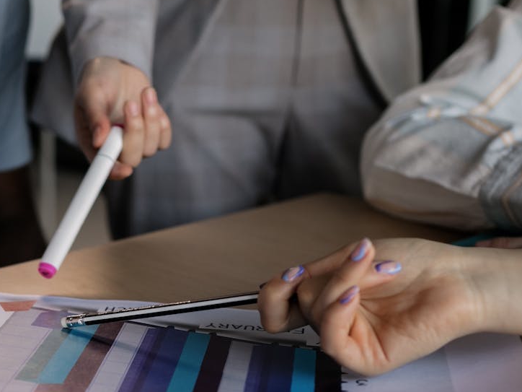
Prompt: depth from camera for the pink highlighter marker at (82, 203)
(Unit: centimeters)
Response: 72.8

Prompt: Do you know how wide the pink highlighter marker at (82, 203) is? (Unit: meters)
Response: 0.011

